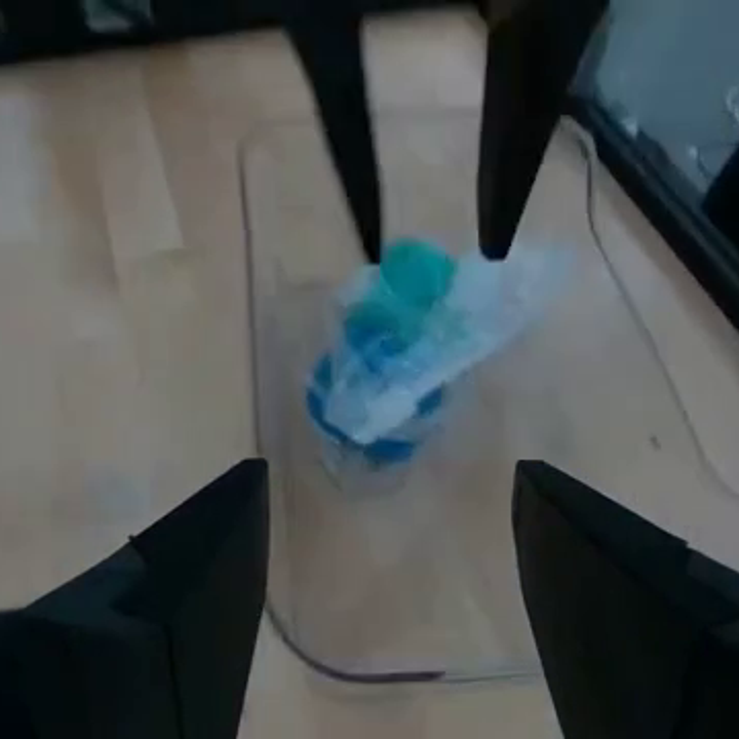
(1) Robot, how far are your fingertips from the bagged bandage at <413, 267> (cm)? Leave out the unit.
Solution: 21.8
